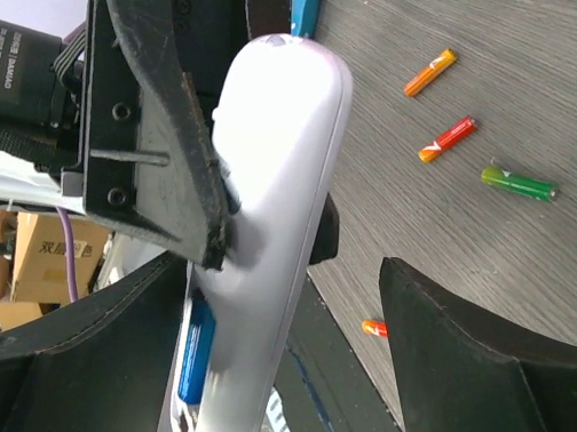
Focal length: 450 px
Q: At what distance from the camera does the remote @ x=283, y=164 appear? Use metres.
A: ~0.10 metres
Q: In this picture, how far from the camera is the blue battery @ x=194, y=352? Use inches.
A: ~5 inches
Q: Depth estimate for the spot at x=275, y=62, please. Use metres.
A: ~0.10 metres
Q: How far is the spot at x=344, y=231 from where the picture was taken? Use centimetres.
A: ~38 centimetres
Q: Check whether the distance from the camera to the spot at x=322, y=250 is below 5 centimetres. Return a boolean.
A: false
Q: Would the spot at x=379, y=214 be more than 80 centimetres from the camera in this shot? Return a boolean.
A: false
